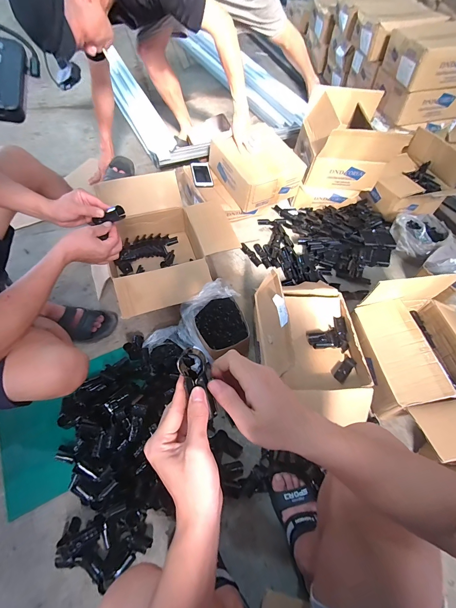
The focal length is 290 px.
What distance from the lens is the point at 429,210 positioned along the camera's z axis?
1.292 m

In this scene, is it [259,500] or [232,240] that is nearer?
[259,500]

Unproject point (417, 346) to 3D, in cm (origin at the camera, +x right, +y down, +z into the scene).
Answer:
(52.2, 11.7, 80.1)

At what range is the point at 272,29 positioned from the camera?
1175 mm

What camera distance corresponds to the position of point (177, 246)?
3.785 feet

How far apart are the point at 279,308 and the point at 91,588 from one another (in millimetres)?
757

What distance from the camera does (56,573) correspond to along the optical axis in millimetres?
640

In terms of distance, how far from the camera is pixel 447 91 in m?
1.189

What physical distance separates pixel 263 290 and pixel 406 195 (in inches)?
31.41

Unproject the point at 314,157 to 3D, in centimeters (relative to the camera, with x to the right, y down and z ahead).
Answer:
(33.7, -57.4, 113.6)

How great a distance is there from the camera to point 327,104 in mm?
1119

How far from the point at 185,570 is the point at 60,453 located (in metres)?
0.620

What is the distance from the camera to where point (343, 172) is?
1.175 meters

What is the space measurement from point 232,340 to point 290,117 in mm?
1276

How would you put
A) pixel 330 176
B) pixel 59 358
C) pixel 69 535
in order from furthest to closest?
pixel 330 176
pixel 69 535
pixel 59 358

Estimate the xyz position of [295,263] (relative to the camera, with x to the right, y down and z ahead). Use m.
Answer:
(0.256, -0.154, 1.110)

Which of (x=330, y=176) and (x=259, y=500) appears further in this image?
(x=330, y=176)

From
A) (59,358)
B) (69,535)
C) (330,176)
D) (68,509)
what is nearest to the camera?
(59,358)

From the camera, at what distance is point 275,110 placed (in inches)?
62.78

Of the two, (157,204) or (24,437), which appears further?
(157,204)

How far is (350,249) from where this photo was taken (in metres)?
1.152

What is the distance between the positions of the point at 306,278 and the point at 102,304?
0.743m

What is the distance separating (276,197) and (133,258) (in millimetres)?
621
